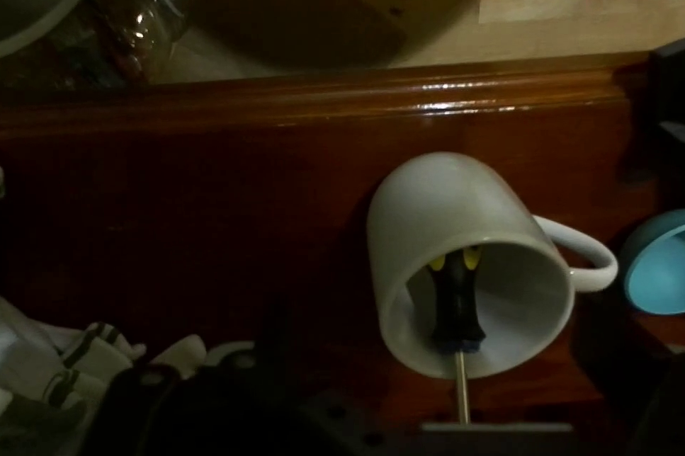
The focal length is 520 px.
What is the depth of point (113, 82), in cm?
36.3
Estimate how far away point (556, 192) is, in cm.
30.2
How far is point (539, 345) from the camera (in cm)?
23.5
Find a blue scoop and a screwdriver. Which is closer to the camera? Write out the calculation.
Blue scoop: at (684, 273), depth ≈ 32.4 cm
Screwdriver: at (455, 304), depth ≈ 23.9 cm
Compare the depths: 23.9 < 32.4
Closer: screwdriver
